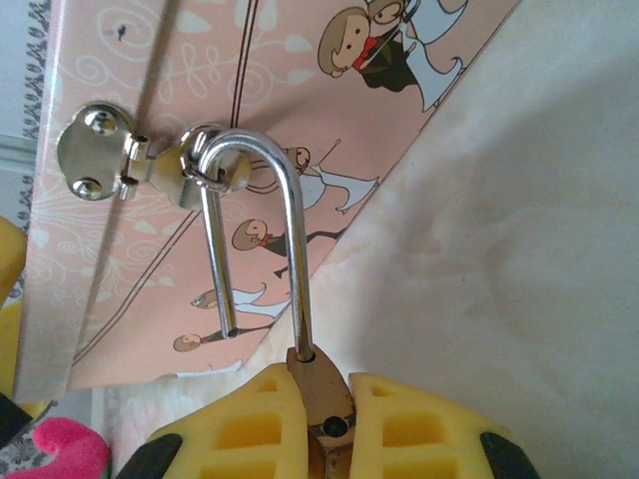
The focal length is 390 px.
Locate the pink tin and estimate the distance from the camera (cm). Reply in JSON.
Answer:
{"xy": [200, 60], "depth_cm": 7.7}

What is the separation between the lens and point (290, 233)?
0.08m

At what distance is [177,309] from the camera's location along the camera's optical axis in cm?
13.7

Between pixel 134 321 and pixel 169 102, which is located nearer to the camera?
pixel 169 102

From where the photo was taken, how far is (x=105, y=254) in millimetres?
108

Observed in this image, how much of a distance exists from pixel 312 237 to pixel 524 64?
74 millimetres

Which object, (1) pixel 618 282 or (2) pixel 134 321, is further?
(2) pixel 134 321

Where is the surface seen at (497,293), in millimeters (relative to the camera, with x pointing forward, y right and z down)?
(89, 40, 11)

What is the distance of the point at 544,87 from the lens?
3.31 inches

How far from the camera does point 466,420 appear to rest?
0.220 ft

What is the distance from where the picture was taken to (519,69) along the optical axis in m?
0.09

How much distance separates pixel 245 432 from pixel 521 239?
0.07 meters

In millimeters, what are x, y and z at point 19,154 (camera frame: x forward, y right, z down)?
(594, -459, -137)

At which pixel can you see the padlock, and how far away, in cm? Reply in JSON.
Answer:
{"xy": [321, 394], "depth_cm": 7.7}

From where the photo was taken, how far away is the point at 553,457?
7.6cm

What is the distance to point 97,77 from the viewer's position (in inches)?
2.88

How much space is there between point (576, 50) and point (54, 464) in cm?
46.1

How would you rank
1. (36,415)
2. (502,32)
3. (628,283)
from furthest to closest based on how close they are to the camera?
(36,415) > (502,32) > (628,283)

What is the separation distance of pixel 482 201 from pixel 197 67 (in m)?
0.07
